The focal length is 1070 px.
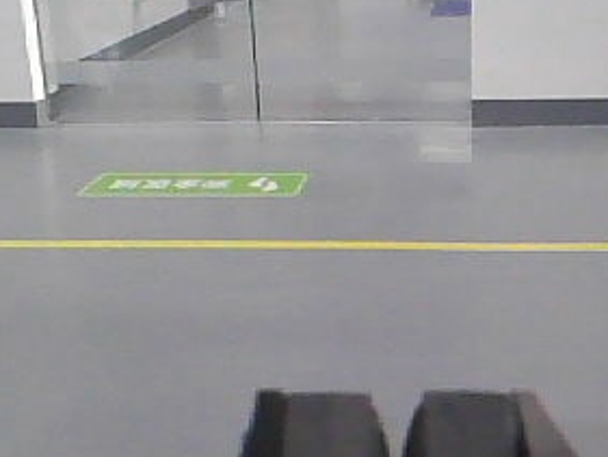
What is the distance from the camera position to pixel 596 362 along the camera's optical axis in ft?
7.16

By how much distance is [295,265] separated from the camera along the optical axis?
2829 millimetres

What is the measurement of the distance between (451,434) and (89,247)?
9.864 ft

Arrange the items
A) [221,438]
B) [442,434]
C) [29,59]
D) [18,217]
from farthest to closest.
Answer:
[29,59] > [18,217] > [221,438] > [442,434]

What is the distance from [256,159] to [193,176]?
10.98 inches

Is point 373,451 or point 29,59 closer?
point 373,451

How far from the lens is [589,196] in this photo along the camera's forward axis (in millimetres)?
3263

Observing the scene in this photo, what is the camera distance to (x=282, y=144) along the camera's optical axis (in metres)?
4.07

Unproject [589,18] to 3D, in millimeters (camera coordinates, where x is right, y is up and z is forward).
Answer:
(1110, 817, 4011)

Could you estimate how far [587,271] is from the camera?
265.5cm

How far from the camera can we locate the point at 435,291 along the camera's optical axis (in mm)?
2597

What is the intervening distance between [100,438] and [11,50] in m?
2.79

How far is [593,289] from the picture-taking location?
254.9 cm

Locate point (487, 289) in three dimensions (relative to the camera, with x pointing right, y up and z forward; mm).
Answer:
(455, -150, 2591)

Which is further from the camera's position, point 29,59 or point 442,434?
point 29,59

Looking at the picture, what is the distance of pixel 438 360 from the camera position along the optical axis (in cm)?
224.4

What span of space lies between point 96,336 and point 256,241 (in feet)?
2.23

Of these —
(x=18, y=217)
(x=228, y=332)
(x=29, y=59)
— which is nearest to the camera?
(x=228, y=332)

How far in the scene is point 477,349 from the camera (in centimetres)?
227.6

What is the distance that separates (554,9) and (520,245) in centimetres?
151.8

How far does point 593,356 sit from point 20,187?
2.19 metres

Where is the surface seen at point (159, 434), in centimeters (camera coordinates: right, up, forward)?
(-26.6, -38.2, 202.5)

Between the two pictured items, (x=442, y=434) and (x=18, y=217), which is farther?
(x=18, y=217)
